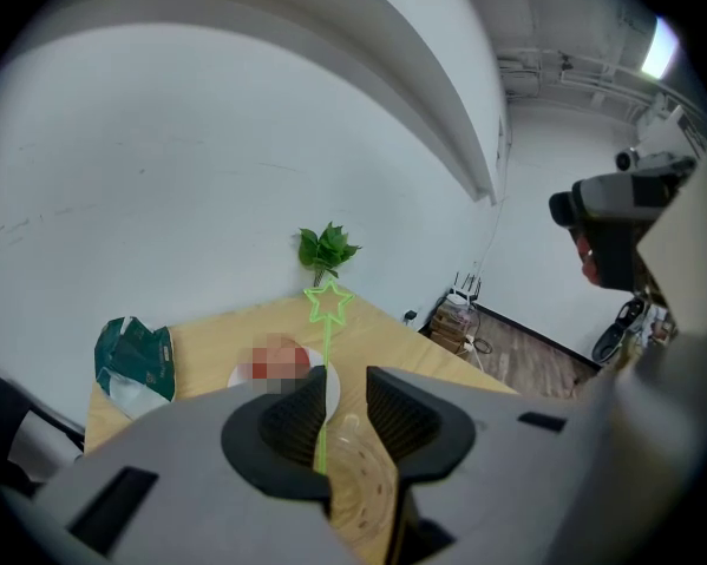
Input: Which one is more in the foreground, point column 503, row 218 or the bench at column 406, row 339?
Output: The bench at column 406, row 339.
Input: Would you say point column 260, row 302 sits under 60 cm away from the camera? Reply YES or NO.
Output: YES.
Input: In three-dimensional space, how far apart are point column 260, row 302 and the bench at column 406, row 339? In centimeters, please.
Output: 36.0 cm.
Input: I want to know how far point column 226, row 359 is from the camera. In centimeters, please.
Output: 24.7 cm.
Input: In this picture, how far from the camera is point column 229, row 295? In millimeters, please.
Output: 350 mm.
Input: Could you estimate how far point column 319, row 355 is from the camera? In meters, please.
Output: 0.288 m.
